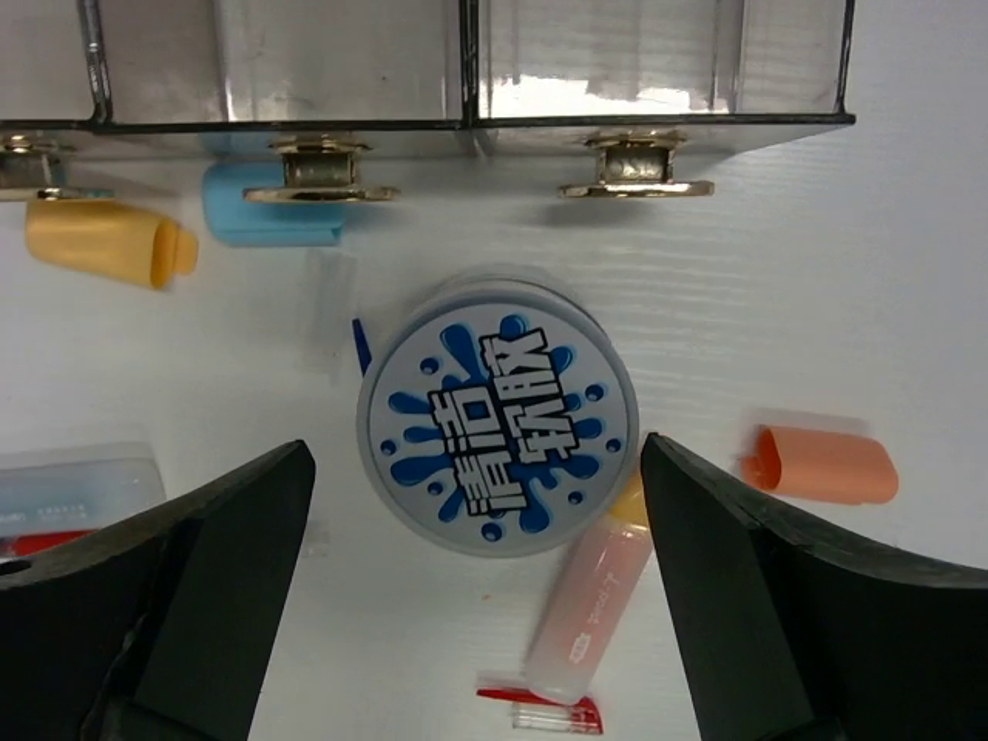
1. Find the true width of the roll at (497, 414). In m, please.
Approx. 0.063 m.
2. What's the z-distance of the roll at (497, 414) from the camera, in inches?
Approx. 5.4 in.
